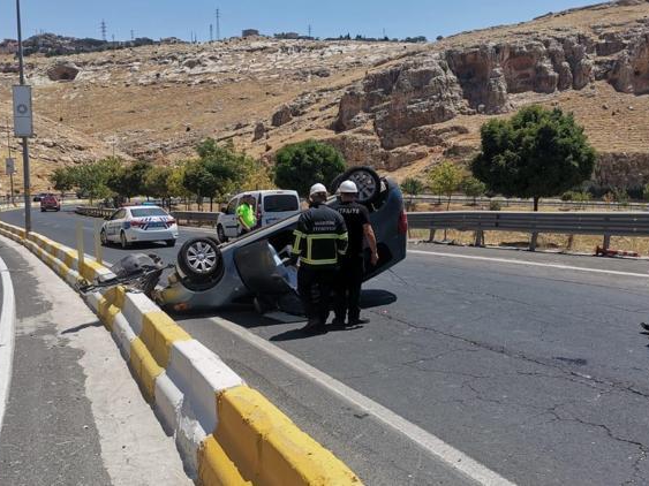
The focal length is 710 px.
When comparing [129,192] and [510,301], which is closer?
[510,301]

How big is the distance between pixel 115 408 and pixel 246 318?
3.72 m

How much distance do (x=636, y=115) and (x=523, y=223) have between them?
221 ft

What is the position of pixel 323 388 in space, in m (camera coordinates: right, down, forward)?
(-0.01, 1.22, 5.96)

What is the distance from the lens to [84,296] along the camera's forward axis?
1143 cm

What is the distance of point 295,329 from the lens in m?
8.37

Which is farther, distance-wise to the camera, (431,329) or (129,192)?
(129,192)

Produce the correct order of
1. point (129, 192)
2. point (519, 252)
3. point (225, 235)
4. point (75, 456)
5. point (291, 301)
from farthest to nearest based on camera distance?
point (129, 192)
point (225, 235)
point (519, 252)
point (291, 301)
point (75, 456)

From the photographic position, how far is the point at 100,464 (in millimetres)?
4489

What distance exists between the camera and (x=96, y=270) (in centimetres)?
1076

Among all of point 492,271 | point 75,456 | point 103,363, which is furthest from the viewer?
point 492,271

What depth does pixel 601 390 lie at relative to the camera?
5599 mm

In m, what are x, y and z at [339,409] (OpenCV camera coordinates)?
(0.11, 1.27, 5.40)

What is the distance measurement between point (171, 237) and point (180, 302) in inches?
587

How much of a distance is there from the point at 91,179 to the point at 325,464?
267ft

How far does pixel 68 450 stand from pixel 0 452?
0.45 meters

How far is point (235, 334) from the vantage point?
8318 mm

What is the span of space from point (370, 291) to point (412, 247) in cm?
846

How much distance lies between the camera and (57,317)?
10.1 meters

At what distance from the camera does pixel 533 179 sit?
41.2 metres

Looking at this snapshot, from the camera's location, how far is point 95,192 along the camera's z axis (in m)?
78.3

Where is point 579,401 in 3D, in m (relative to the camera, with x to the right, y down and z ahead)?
(1.92, 1.20, 5.37)
